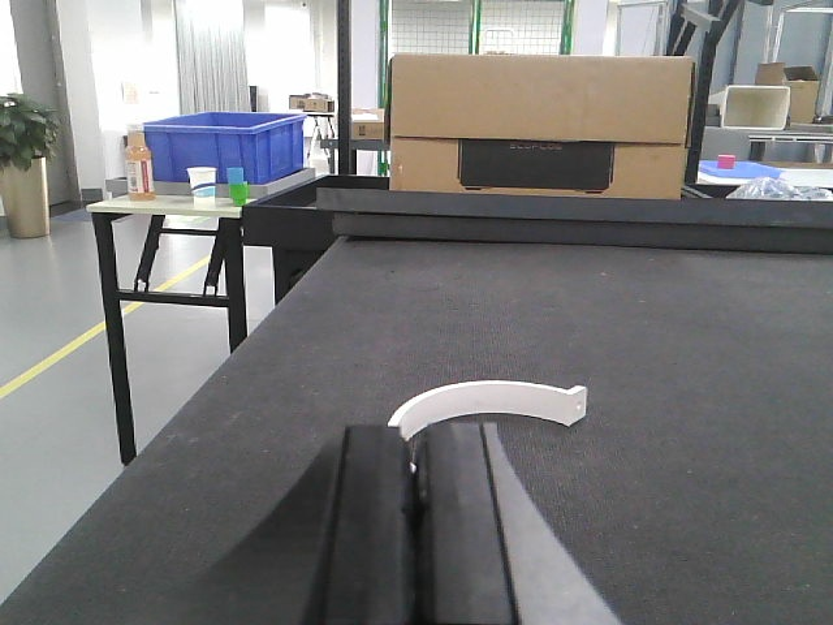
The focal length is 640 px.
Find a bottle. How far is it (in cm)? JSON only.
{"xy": [137, 155], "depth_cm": 168.9}
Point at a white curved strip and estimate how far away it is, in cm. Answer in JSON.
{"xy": [562, 406], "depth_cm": 47.8}
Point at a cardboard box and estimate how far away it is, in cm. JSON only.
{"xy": [482, 124], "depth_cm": 104.9}
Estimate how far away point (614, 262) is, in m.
0.951
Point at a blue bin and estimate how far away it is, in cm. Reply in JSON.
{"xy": [262, 143], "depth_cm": 183.3}
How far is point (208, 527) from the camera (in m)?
0.371
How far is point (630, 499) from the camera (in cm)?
39.2
